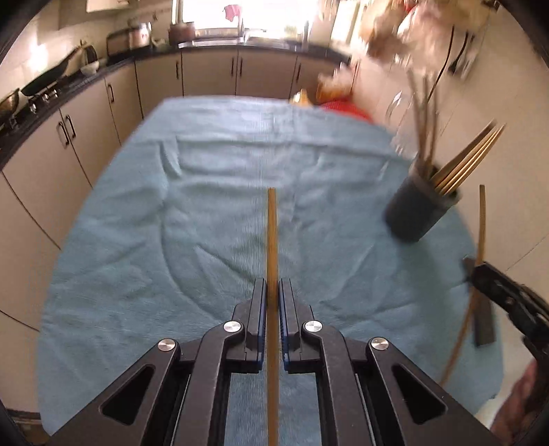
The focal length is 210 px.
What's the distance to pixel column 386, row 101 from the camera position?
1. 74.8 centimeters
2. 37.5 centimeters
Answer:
1
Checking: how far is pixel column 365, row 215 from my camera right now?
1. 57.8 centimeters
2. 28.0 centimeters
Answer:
2
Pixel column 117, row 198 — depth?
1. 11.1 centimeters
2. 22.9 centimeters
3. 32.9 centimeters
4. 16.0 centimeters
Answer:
2
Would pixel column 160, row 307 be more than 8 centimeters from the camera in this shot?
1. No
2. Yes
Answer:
2
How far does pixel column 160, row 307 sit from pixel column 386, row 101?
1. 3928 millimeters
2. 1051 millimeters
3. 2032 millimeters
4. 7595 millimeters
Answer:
2
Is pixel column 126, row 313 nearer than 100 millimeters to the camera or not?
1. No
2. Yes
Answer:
1
